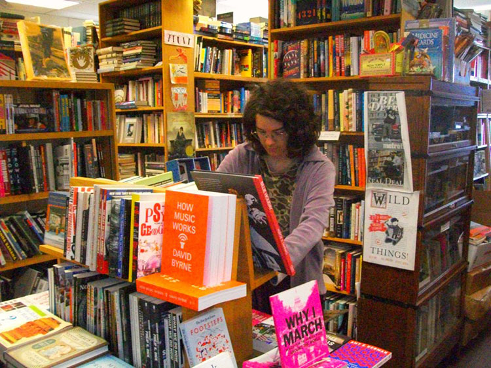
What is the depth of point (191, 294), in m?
1.148
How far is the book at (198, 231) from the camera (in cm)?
117.9
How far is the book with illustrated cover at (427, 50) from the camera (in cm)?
225.0
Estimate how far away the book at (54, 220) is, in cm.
170.2
